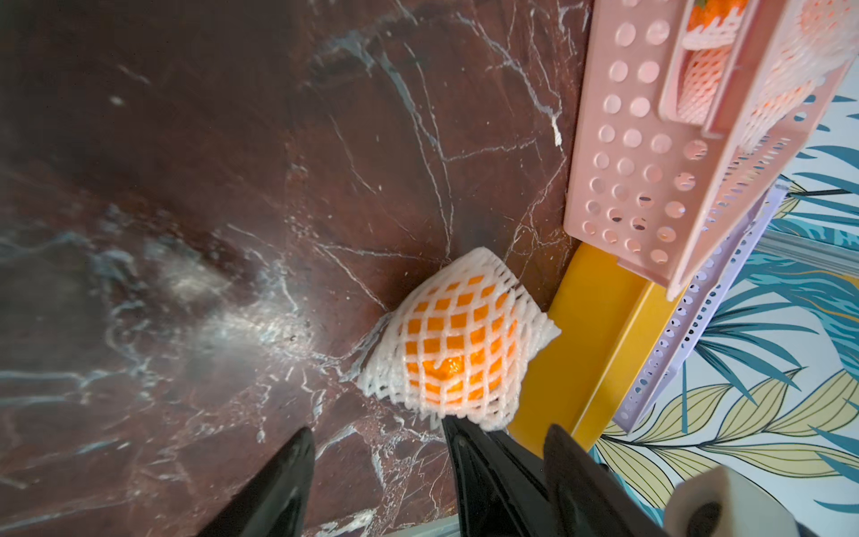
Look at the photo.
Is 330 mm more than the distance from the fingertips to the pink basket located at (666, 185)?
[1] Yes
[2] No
1
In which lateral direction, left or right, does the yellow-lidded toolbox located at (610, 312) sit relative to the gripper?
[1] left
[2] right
2
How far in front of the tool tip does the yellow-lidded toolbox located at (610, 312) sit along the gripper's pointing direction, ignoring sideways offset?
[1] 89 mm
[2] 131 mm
2
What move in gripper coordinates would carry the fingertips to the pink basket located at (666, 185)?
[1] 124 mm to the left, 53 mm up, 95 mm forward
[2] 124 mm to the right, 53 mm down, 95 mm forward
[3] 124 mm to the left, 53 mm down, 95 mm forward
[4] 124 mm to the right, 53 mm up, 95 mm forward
4
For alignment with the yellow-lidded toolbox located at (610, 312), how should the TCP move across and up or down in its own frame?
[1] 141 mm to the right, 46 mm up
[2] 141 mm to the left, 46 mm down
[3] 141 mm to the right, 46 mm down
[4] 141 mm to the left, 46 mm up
3
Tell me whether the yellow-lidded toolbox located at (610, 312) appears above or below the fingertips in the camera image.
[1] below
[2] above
2
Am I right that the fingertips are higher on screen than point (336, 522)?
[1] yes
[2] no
1
